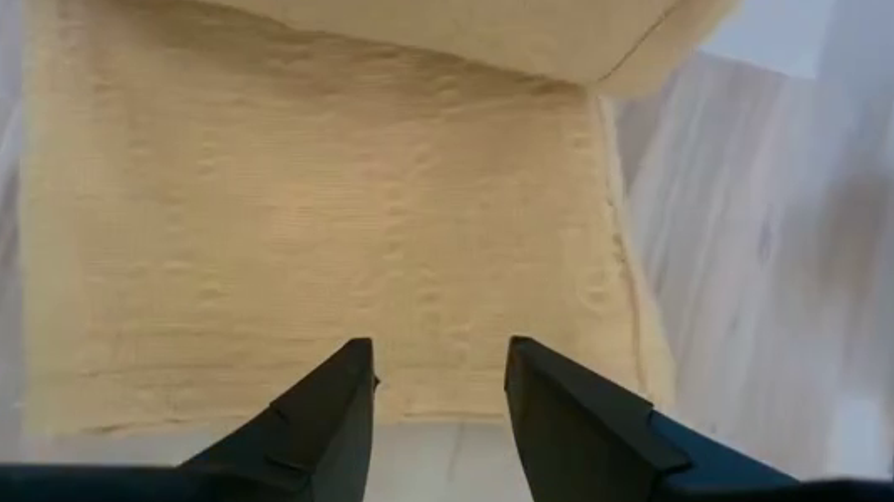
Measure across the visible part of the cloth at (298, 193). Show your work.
Real size ≈ 19.6 cm
Edges: (22, 200), (618, 187)
Size in the image = sqrt((618 - 22)^2 + (200 - 187)^2) = 596 px
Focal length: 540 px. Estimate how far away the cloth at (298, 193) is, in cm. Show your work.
Depth = focal length * real size / size in the image = 540 * 19.6 / 596 = 17.8 cm
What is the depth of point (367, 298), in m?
0.175
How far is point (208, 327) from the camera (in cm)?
17.2
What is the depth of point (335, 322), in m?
0.174
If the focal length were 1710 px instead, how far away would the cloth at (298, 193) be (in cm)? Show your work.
Depth = focal length * real size / size in the image = 1710 * 19.6 / 596 = 56.2 cm
